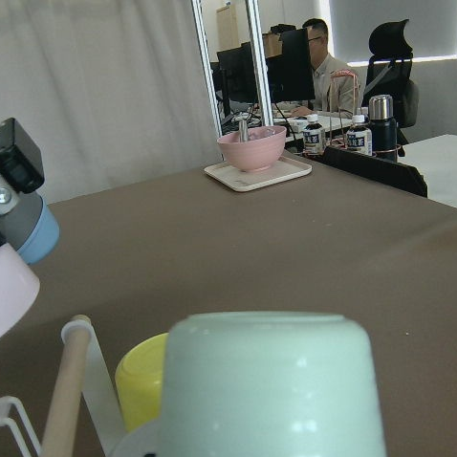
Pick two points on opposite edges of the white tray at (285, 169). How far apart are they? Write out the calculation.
Physical span ≈ 26.0 cm
Edges: (214, 178), (310, 170)
Span in pixels = √((310 - 214)² + (178 - 170)²) = 96 px
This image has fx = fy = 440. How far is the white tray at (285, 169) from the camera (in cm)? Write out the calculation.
Depth = focal length × physical span / span in pixels = 440 × 26.0 / 96 = 119.2 cm
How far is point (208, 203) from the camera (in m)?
1.048
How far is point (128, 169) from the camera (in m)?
1.910
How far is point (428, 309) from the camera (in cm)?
51.9
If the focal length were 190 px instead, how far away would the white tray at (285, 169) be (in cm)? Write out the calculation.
Depth = focal length × physical span / span in pixels = 190 × 26.0 / 96 = 51.5 cm
